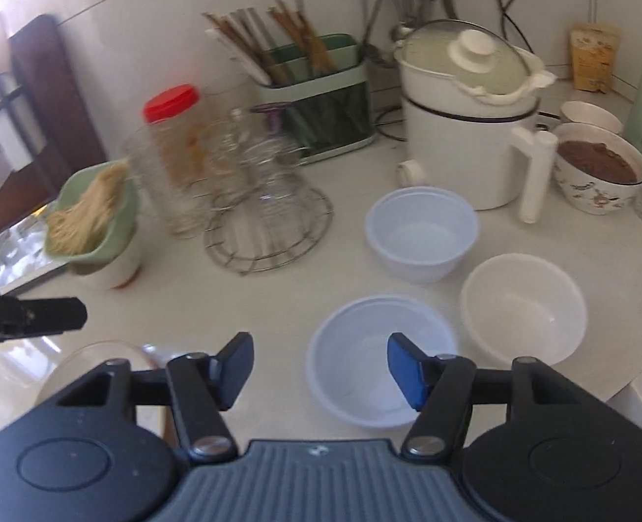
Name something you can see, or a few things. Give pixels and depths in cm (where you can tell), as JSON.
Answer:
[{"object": "wire rack", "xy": [268, 230]}, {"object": "shallow plate", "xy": [84, 367]}, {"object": "glossy pale bench", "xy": [266, 303], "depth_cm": 38.4}, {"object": "translucent plastic bowl", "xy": [381, 367]}, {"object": "cream bowl", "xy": [524, 311], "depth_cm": 31.9}]

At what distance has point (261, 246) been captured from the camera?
1.458 ft

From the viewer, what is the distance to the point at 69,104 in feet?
1.355

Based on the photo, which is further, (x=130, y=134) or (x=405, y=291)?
(x=130, y=134)

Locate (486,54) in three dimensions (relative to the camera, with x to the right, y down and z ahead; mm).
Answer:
(181, -223, 315)

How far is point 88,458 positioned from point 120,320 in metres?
0.421

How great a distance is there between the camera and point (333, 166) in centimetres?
54.1

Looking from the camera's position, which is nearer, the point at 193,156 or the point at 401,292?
the point at 401,292

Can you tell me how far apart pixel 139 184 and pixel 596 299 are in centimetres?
56.2

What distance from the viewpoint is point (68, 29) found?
0.373m

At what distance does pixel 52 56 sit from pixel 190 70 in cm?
23.6

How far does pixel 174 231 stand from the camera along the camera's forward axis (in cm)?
48.0

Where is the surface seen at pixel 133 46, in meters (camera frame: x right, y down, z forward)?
(-0.293, -0.333, 0.433)

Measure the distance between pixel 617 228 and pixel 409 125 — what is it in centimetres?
31.6

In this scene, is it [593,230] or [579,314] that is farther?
[593,230]

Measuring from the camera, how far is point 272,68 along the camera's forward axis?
1.452ft

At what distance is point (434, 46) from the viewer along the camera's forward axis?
0.355 m

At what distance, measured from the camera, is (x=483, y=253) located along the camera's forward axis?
377 millimetres
